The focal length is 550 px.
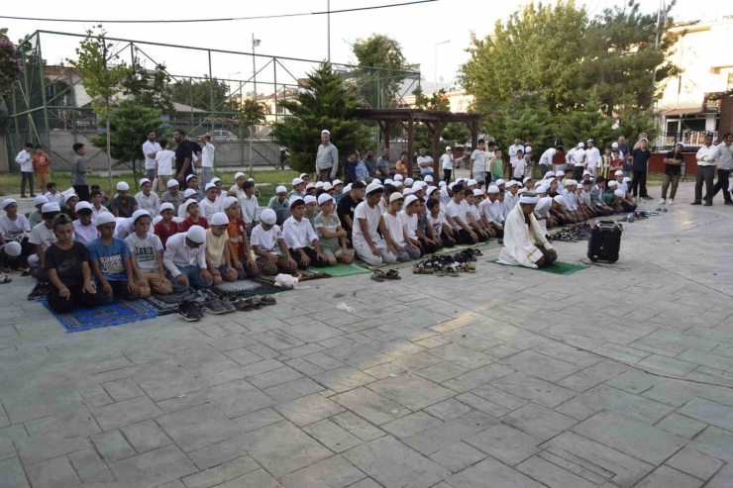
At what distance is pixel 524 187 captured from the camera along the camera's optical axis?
43.9 ft

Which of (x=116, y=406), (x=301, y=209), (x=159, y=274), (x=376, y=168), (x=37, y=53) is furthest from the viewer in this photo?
(x=37, y=53)

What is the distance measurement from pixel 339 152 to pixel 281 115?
8.03m

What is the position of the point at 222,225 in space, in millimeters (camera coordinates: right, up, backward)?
(-1855, 242, -7043)

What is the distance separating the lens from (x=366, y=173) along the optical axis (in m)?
14.7

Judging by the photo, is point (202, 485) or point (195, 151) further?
point (195, 151)

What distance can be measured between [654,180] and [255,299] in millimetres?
24075

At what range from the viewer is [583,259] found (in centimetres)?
897

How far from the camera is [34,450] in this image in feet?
10.8

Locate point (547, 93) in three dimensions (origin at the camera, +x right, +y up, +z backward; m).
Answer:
(10.24, 8.53, -30.98)

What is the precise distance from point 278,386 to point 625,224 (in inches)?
436

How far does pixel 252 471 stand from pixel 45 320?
150 inches

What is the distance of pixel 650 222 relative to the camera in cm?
1310

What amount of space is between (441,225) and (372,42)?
28.5 metres

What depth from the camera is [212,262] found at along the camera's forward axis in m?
7.25

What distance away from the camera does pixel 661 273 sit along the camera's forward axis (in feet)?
26.3

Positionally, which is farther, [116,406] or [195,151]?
[195,151]

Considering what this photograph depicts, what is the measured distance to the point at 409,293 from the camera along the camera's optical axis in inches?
274

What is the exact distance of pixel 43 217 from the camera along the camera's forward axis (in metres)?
7.39

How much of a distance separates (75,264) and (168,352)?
2.00 m

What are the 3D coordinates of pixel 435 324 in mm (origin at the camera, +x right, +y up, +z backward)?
(724, -844, -5758)

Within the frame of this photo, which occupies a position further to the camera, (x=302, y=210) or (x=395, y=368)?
(x=302, y=210)

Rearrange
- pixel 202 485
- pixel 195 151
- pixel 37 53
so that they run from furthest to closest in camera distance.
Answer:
pixel 37 53 → pixel 195 151 → pixel 202 485
